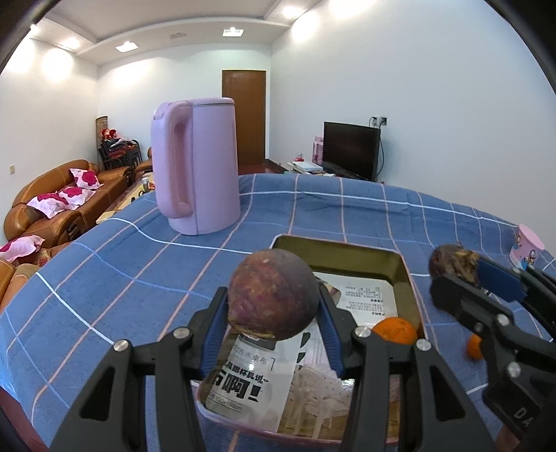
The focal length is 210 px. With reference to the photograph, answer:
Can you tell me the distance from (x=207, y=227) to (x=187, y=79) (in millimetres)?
4193

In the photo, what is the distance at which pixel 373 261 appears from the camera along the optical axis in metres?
0.228

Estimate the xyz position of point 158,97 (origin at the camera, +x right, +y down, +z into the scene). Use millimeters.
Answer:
(-2103, -2601, 2901)

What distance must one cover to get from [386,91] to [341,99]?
641 millimetres

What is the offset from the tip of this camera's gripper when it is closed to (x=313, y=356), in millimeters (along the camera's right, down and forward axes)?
(36, 66, 27)

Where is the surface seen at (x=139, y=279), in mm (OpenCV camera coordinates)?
(-167, 53, 228)

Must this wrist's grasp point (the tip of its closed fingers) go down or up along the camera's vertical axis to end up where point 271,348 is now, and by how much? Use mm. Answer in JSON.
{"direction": "down", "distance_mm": 59}

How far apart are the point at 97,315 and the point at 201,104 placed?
0.297 metres

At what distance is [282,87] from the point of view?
2.979 metres

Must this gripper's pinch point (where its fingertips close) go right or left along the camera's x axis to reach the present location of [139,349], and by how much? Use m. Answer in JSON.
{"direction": "left", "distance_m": 0.053}

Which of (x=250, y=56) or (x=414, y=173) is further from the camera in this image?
(x=250, y=56)

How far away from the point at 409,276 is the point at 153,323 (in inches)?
10.10

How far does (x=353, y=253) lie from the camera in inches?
9.10

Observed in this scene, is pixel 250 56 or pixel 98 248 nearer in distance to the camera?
pixel 98 248

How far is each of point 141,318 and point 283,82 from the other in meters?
3.872

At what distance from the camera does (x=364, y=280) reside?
0.237m

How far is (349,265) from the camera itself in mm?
242

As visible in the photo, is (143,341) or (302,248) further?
(302,248)

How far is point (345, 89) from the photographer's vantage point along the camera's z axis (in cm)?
164.3

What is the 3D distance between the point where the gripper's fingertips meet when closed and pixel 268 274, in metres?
0.041

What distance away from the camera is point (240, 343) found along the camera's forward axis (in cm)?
16.1

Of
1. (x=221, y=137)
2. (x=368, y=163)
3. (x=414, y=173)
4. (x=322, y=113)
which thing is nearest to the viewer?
(x=221, y=137)

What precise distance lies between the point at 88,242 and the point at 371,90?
2030 millimetres

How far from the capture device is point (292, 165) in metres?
2.267

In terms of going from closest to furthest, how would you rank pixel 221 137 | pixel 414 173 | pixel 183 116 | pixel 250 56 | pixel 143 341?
pixel 143 341, pixel 183 116, pixel 221 137, pixel 414 173, pixel 250 56

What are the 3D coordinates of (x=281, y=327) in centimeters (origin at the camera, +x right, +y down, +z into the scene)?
(0.4, 4.0, 8.9)

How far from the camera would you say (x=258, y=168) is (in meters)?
3.984
